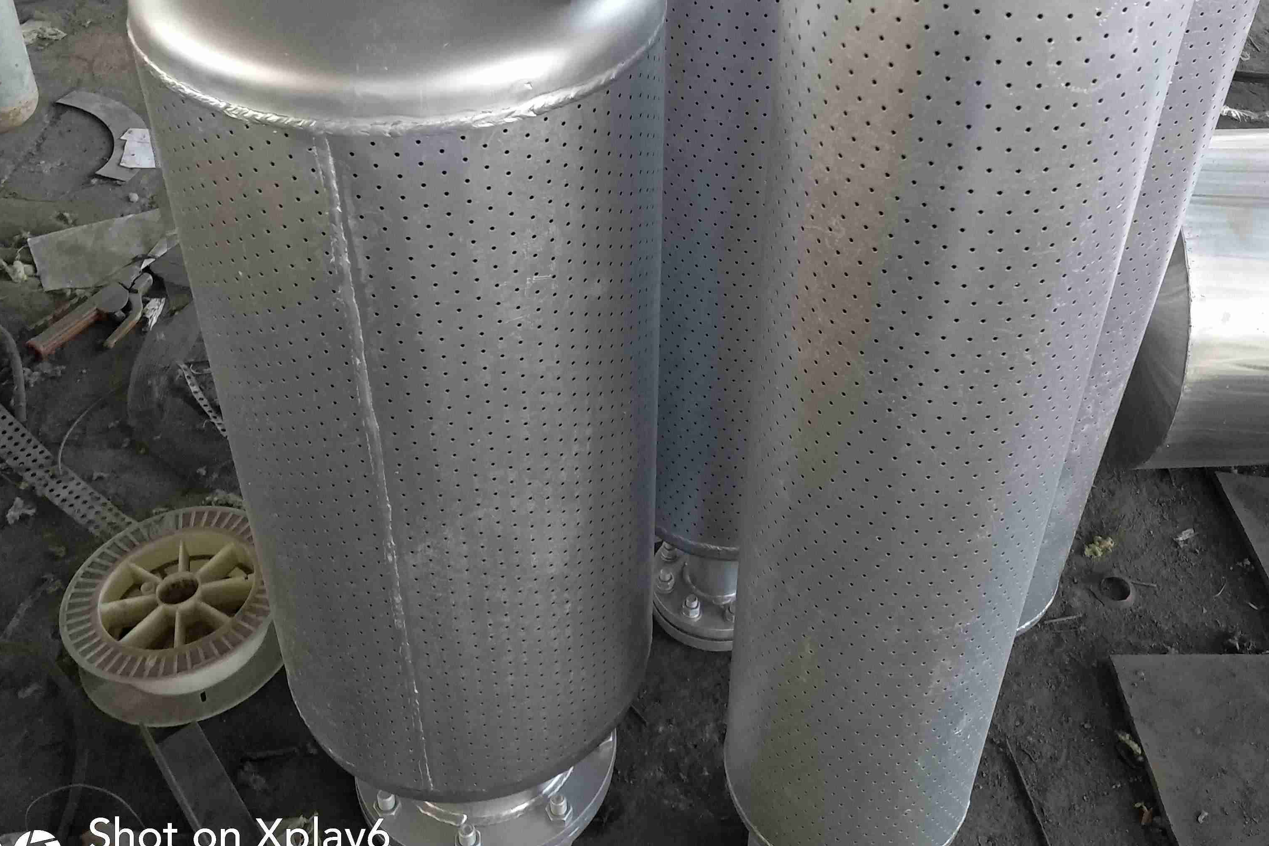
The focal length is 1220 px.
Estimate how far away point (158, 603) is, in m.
1.683
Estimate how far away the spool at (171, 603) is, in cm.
173.3
